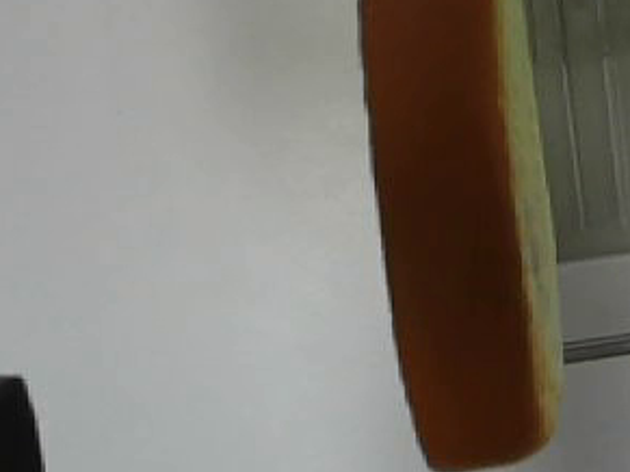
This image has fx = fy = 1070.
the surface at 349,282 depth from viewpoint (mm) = 289
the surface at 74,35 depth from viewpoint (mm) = 279
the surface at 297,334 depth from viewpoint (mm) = 294
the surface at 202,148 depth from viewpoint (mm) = 283
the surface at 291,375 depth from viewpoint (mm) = 297
